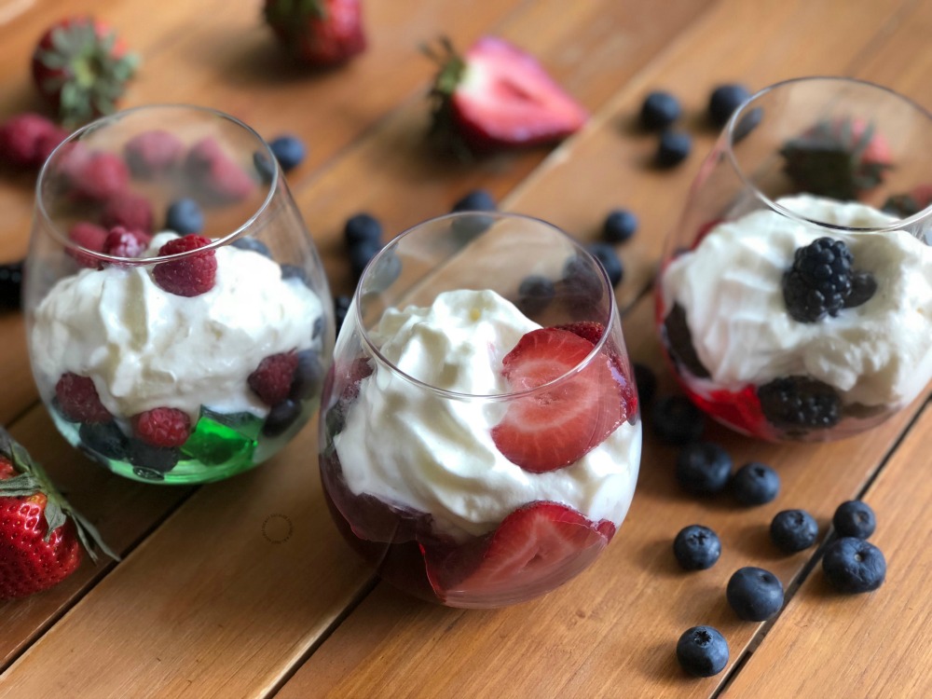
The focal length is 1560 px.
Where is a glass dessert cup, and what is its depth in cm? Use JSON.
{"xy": [479, 411], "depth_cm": 39.2}
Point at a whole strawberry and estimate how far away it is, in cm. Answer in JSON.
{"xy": [82, 68], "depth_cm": 59.0}
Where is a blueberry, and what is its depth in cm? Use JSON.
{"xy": [854, 565], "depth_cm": 44.8}
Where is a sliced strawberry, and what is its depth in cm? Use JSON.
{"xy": [520, 555], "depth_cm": 39.8}
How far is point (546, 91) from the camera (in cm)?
58.9
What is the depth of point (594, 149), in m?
0.57
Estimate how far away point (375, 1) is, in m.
0.63
